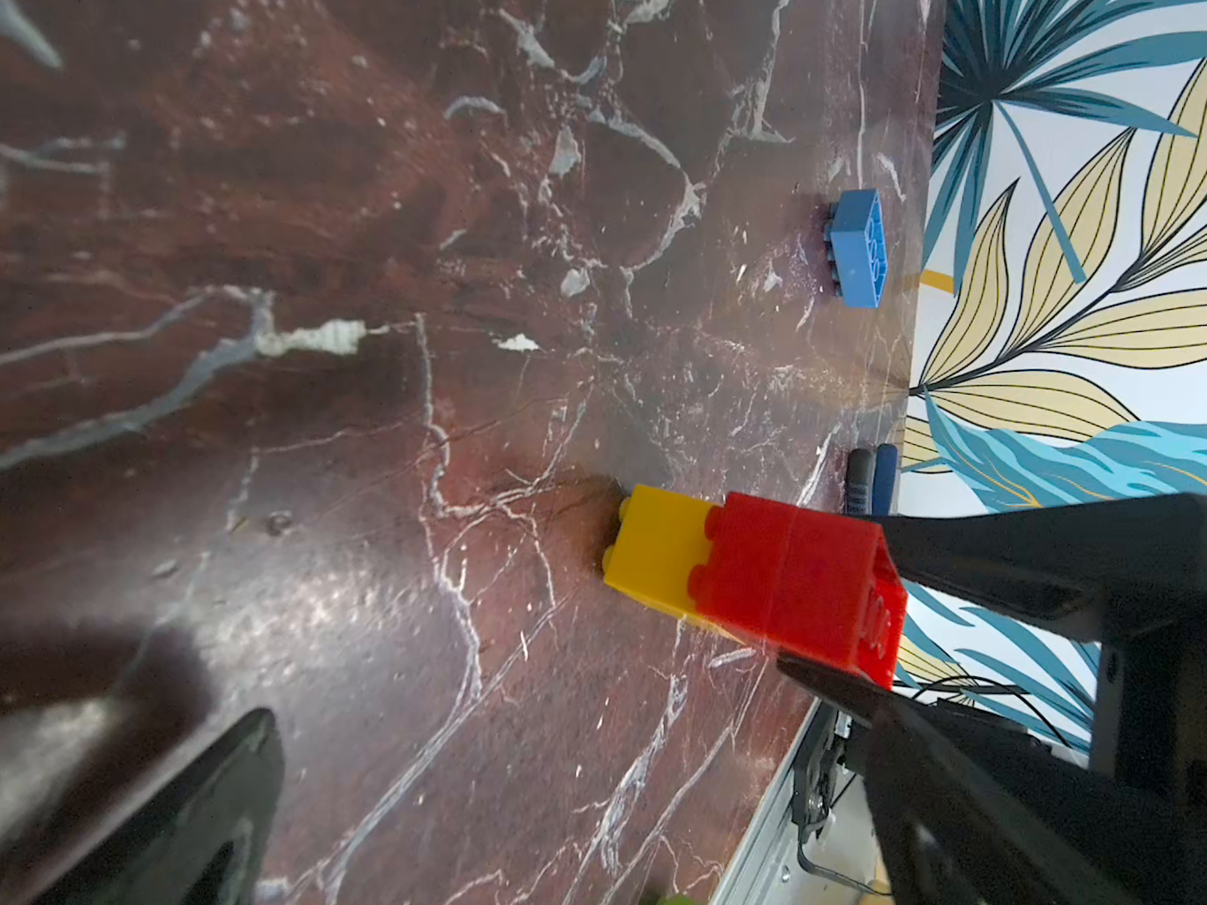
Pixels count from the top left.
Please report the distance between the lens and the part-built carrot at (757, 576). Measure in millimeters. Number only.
148
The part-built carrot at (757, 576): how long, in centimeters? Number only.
8.0
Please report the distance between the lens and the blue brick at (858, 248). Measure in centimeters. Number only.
34.5
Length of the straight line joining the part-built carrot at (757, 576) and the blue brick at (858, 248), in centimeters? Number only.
26.0
